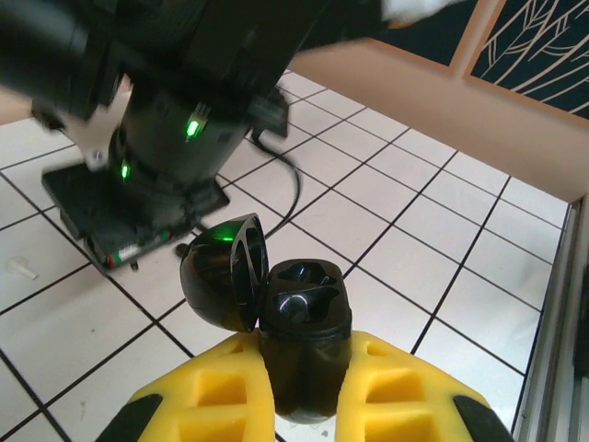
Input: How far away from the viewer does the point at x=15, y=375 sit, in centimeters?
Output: about 28.1 centimeters
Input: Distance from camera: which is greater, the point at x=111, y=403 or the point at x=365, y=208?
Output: the point at x=365, y=208
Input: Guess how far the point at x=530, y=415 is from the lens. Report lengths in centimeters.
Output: about 32.5 centimeters
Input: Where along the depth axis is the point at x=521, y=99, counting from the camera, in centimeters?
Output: about 63.7 centimeters
